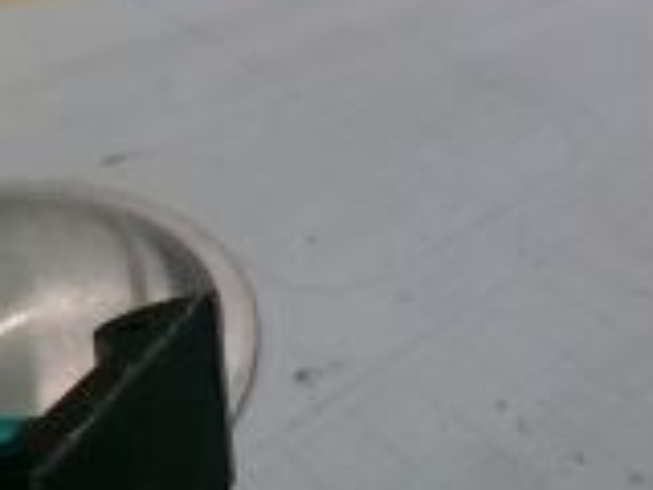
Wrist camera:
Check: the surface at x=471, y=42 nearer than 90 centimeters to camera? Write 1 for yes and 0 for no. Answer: 1
